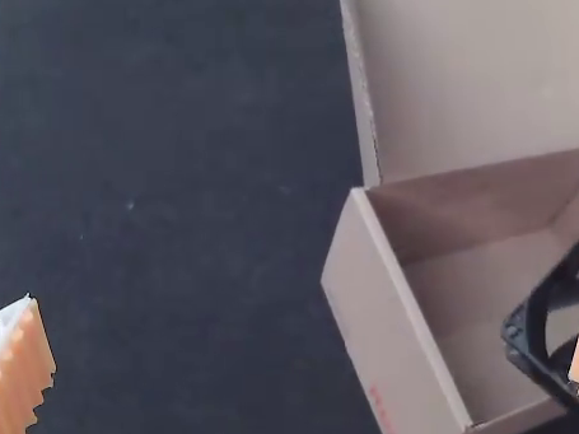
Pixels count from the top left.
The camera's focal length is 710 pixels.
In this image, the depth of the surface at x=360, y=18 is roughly 31.6 centimeters.
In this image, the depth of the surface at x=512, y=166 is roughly 35.7 centimeters.
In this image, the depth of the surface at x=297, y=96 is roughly 48.3 centimeters.
